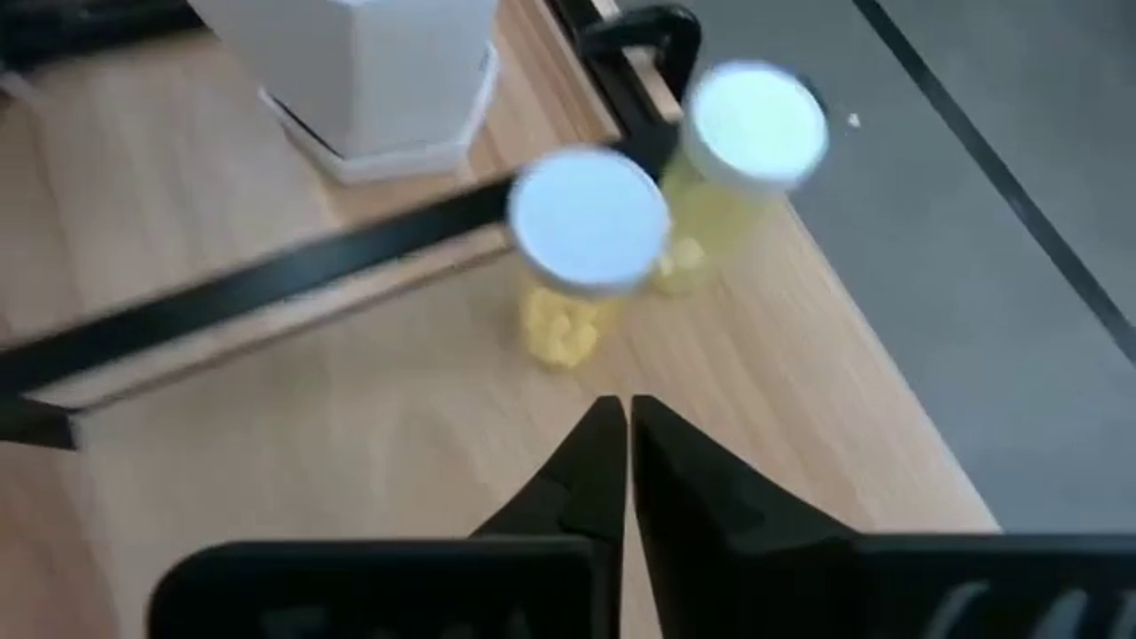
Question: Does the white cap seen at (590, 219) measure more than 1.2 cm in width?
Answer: yes

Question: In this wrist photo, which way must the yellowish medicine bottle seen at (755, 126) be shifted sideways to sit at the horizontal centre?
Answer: left

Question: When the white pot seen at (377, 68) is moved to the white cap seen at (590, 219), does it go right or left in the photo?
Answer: right

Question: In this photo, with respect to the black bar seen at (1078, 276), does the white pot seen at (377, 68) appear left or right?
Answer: left

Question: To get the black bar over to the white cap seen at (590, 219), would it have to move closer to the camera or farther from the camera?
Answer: closer

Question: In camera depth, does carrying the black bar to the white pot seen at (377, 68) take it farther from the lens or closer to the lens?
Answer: closer

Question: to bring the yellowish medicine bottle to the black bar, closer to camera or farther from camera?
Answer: farther

